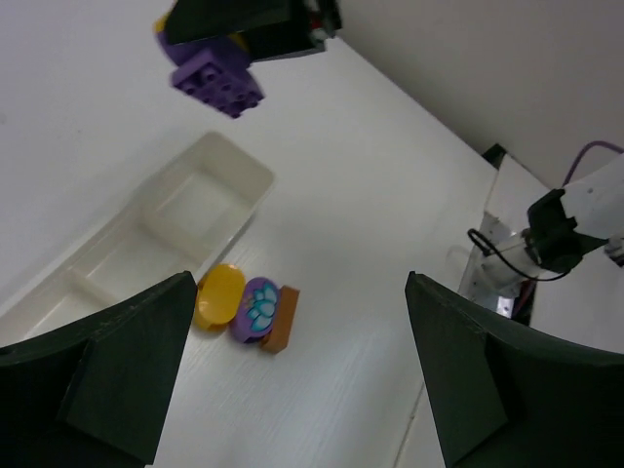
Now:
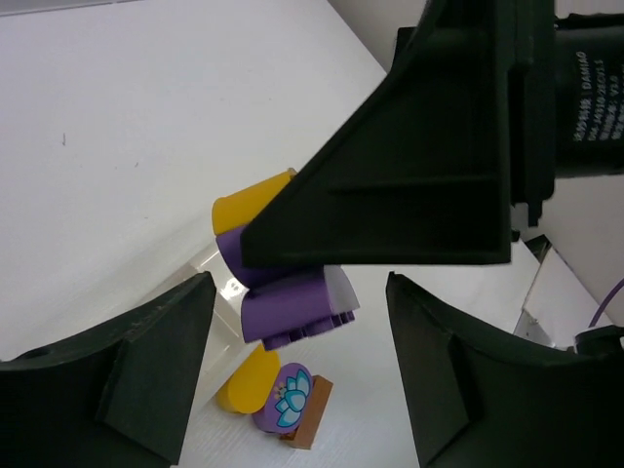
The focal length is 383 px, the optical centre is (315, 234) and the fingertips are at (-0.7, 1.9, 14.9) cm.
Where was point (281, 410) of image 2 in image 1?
[252, 318]
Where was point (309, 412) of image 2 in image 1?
[280, 318]
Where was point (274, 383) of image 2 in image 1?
[242, 296]
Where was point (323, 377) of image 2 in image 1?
[289, 287]
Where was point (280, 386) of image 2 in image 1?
[248, 298]
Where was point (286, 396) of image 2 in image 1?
[255, 305]
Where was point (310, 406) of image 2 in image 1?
[280, 312]
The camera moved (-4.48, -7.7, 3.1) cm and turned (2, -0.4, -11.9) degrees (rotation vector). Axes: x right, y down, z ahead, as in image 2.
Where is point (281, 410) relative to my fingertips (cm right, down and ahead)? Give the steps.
In image 1: (252, 318)
Lens distortion: small
Without the rotation = (252, 318) rotated by (-2, 0.4, 11.9) degrees = (237, 317)
Disparity in y = 317 - 410 = -93 px
Pixels from centre = 317 - 234 = 83 px
Depth = (focal length * move down - pixels from centre * move ahead) / disparity = (383 * (-7.7) - 83 * 3.1) / (-93) = (-2949.1 - 257.3) / (-93) = -3206.4 / (-93) = 34.5 cm
Right of the camera ~ -3.1 cm
Down from the camera ~ 16.0 cm
Offset = (right, down, depth) - fingertips = (-3.1, 16.0, 34.5) - (-0.7, 1.9, 14.9) = (-2.4, 14.1, 19.6) cm
Between the fingers? no
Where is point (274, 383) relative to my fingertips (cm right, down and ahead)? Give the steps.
In image 1: (242, 296)
Lens distortion: small
Without the rotation = (242, 296) rotated by (-2, 0.4, 11.9) degrees = (232, 293)
Disparity in y = 293 - 383 = -90 px
Pixels from centre = 293 - 234 = 59 px
Depth = (focal length * move down - pixels from centre * move ahead) / disparity = (383 * (-7.7) - 59 * 3.1) / (-90) = (-2949.1 - 182.9) / (-90) = -3132 / (-90) = 34.8 cm
Right of the camera = (x - centre x) * depth / focal length = (274 - 315) * 34.8 / 383 = -3.7 cm
Down from the camera = (y - centre y) * depth / focal length = (383 - 234) * 34.8 / 383 = 13.5 cm
Offset = (right, down, depth) - fingertips = (-3.7, 13.5, 34.8) - (-0.7, 1.9, 14.9) = (-3.0, 11.6, 19.9) cm
Between the fingers? no
